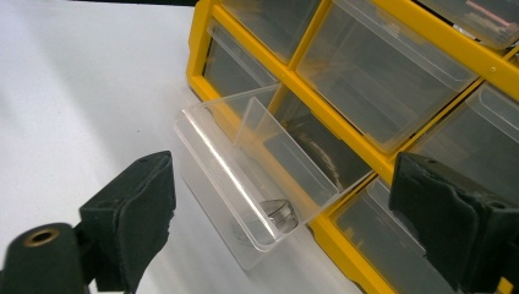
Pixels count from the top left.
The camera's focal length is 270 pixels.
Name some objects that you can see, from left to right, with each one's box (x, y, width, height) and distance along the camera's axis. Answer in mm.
- yellow storage drawer cabinet: [175, 0, 344, 293], 260 mm
- clear plastic drawer: [175, 86, 196, 182], 189 mm
- clear plastic drawer: [203, 22, 75, 75], 309 mm
- clear plastic drawer: [223, 0, 98, 62], 245 mm
- clear plastic drawer: [297, 0, 178, 153], 194 mm
- clear plastic drawer: [334, 179, 120, 115], 245 mm
- clear plastic drawer: [413, 85, 106, 120], 166 mm

